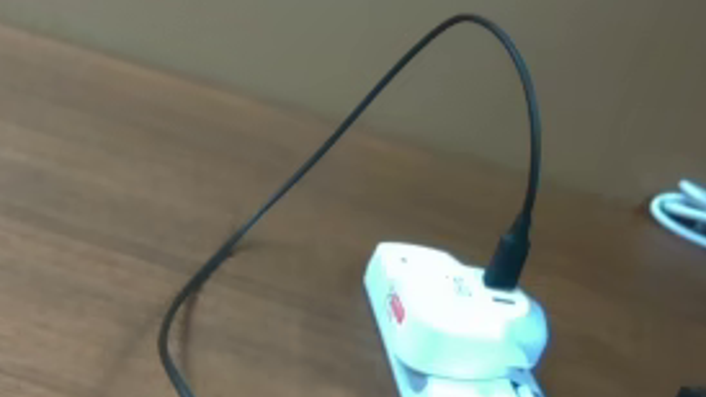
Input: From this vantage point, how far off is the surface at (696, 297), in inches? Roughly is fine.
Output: I'd estimate 24 inches.
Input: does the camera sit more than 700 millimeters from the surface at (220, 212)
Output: No.
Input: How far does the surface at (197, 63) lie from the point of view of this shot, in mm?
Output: Its depth is about 629 millimeters.
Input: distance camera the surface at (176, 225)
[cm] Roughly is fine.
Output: About 46 centimeters.
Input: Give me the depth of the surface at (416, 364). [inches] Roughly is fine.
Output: I'd say 15 inches.
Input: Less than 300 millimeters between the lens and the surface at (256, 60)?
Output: No.
